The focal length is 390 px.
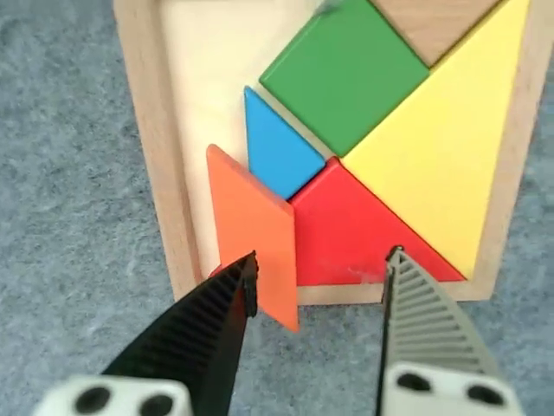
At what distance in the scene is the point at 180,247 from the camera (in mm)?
145

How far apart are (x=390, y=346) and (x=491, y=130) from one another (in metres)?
0.077

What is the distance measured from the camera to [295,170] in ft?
0.414

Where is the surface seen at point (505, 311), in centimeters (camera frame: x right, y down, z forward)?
(9.4, 4.2, 16.1)

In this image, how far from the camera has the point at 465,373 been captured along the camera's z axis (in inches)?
2.92

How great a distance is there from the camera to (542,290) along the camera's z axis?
0.156 m

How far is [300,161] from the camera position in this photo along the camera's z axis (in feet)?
0.409

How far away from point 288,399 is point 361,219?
105 mm

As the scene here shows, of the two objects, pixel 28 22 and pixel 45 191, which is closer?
pixel 28 22

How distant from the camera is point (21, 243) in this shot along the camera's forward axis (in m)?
0.152

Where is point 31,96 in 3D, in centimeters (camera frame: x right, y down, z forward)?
(-8.0, -3.6, 12.8)

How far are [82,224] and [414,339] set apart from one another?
4.81 inches

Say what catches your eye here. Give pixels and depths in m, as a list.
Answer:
- large yellow triangle (450, 147): 0.123 m

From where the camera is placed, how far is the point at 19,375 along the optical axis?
0.606ft

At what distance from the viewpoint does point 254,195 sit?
126mm

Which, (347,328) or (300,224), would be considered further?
(347,328)

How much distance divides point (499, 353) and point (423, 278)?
95 mm
